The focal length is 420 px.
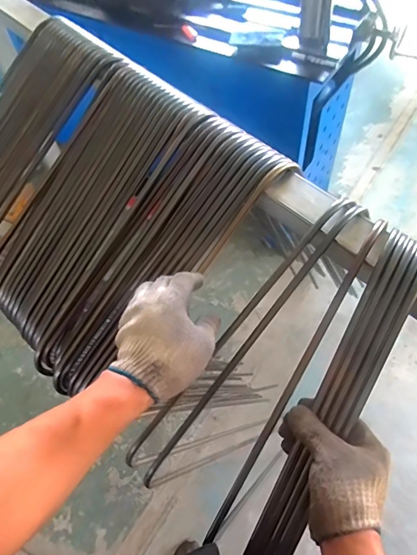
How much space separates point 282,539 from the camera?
43.6 centimetres

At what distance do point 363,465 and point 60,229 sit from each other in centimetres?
53.4

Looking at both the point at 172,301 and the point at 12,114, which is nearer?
the point at 172,301

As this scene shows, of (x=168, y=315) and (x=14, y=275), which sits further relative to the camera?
(x=14, y=275)

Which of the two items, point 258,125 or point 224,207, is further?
point 258,125

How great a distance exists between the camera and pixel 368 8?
136.0cm

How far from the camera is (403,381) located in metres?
1.664

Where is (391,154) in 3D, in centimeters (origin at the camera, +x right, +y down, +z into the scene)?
(96.6, -63.5, 228.6)

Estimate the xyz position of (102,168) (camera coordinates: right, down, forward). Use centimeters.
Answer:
(-15.9, -16.1, 65.5)

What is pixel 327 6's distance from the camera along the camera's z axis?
4.035ft

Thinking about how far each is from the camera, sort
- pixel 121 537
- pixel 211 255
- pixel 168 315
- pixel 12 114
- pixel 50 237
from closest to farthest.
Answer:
pixel 168 315
pixel 211 255
pixel 50 237
pixel 12 114
pixel 121 537

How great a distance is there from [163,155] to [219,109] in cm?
96.0

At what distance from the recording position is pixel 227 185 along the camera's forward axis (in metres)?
0.562

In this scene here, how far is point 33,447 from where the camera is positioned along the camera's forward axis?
1.155 ft

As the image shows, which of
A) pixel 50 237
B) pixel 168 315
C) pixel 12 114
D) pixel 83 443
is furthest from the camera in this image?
pixel 12 114

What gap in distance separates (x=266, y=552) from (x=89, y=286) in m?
0.417

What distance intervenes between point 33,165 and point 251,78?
90.3 cm

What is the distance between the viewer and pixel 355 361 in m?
0.449

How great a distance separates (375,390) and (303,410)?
4.646ft

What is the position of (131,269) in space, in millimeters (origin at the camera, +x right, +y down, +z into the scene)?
(-106, -8, 589)

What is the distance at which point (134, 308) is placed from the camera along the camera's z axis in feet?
1.501

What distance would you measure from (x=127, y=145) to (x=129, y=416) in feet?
1.360

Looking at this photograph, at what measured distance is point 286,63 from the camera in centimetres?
132.8
